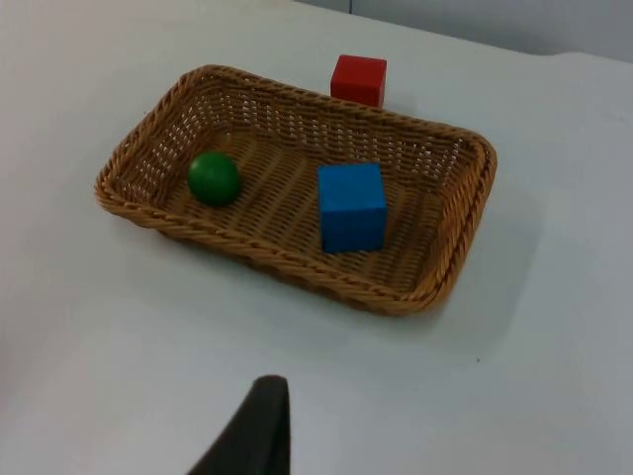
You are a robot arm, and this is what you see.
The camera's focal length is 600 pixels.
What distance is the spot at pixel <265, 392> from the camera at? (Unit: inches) Looks like 4.2 inches.
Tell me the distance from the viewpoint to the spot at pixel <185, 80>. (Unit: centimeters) Close to 56.2 centimeters.
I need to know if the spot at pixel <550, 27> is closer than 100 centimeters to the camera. Yes.
